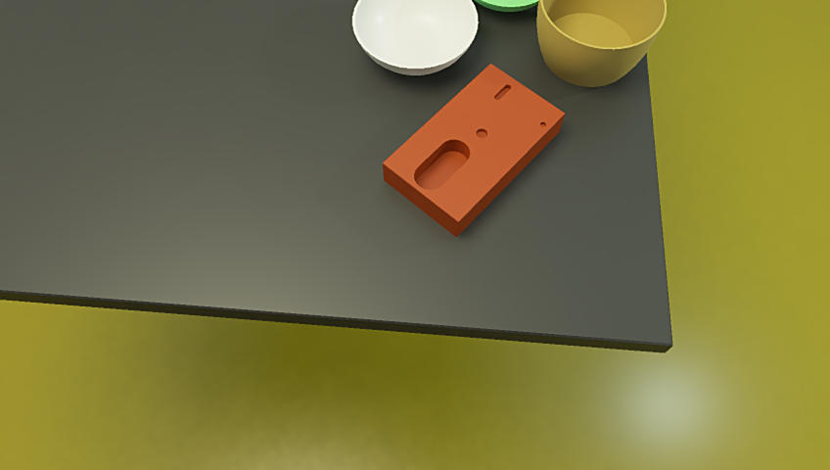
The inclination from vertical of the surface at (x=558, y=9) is 17°.
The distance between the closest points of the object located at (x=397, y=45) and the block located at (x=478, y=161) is 3.3 cm.
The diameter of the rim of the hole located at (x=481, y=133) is 1.3 cm.
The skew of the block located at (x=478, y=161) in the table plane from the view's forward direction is 41°.
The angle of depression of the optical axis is 63°.
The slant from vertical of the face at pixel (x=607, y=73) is 12°.
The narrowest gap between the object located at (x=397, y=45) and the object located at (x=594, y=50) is 7.4 cm.
